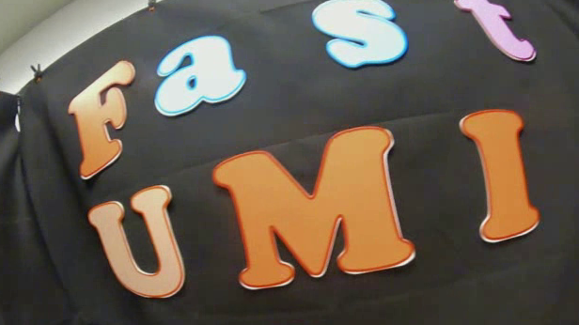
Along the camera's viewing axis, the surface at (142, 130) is 68 cm out.
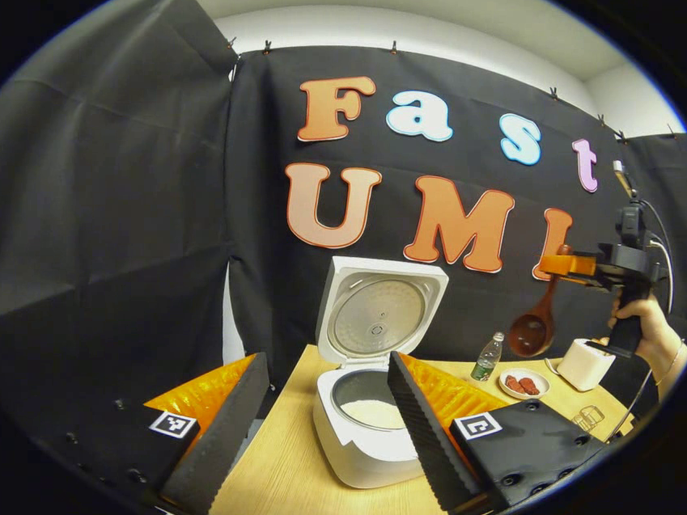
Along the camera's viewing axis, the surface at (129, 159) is 39 cm out.
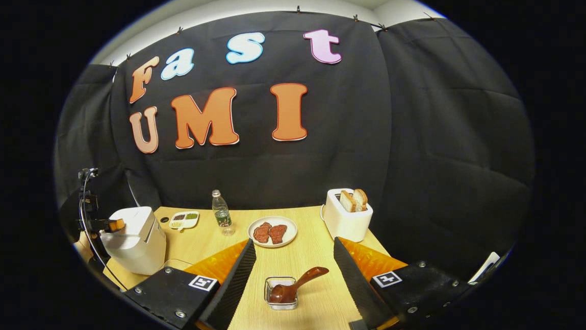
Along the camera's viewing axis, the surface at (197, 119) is 66 cm out.
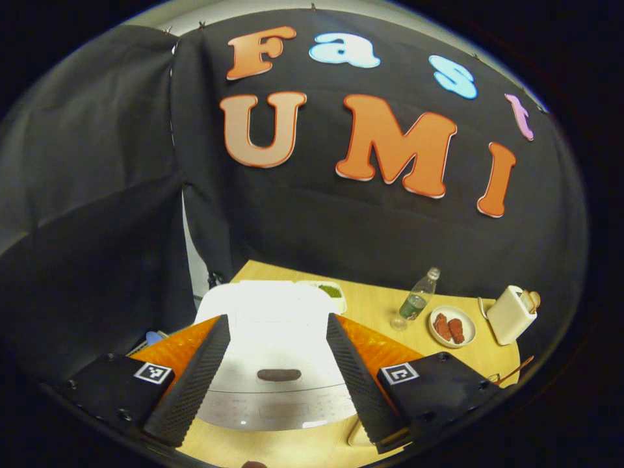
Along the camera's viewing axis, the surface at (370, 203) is 63 cm out.
